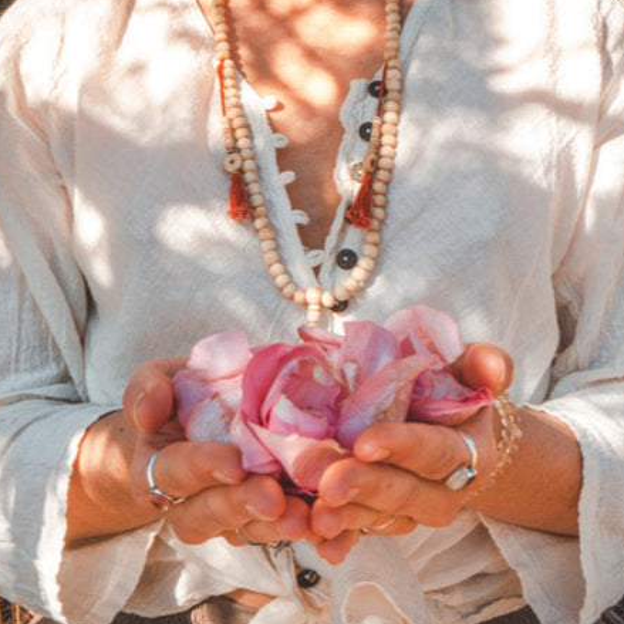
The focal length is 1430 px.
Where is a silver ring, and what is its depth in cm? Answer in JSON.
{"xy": [464, 469], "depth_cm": 65.7}
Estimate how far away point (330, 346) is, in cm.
67.0
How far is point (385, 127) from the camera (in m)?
0.827
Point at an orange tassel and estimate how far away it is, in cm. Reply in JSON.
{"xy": [363, 203], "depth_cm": 80.2}
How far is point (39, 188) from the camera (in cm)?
83.3
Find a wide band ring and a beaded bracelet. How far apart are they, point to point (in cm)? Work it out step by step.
Wide band ring: pixel (155, 491), depth ≈ 66.1 cm
Beaded bracelet: pixel (505, 441), depth ≈ 71.6 cm
Gap in the image plane ≈ 17.0 cm
Depth gap = 71.6 - 66.1 = 5.5 cm
Straight-line distance = √(gap in the image plane² + depth gap²) = √(17.0² + 5.5²) = 17.9 cm
